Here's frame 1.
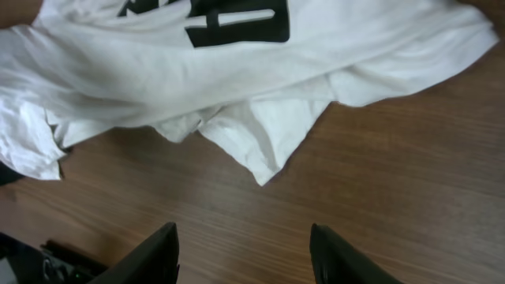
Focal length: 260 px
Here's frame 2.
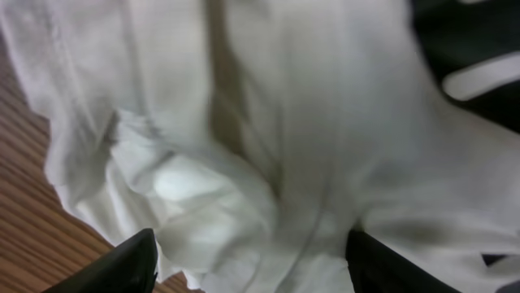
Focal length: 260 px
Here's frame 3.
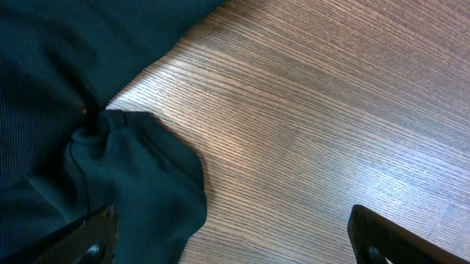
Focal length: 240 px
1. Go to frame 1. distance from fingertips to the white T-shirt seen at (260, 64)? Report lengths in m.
That's about 0.179 m.
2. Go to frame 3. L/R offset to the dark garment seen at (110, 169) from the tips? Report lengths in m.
Something like 0.075 m left.
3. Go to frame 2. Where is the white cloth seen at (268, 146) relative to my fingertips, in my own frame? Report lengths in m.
About 0.004 m right, 0.028 m up and 0.022 m forward.
